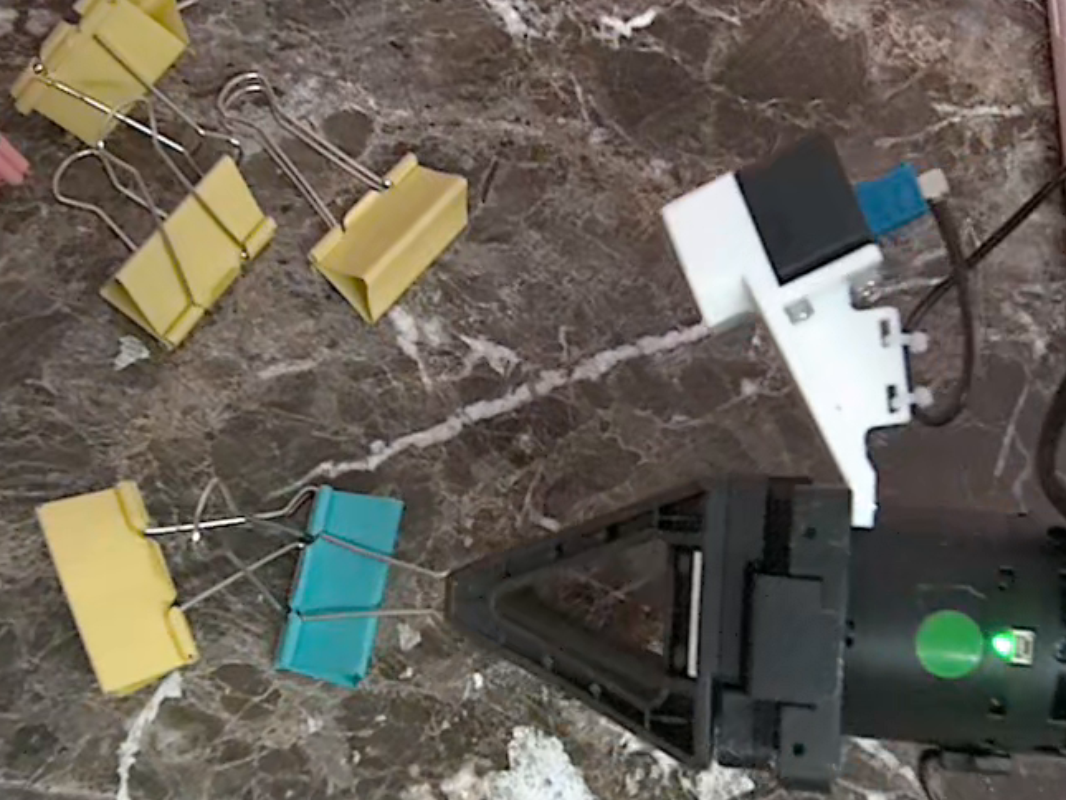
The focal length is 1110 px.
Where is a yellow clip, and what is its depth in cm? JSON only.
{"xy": [114, 576], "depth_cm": 29.7}
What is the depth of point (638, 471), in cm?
37.7
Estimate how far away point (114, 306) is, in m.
0.331
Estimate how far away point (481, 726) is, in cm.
34.0
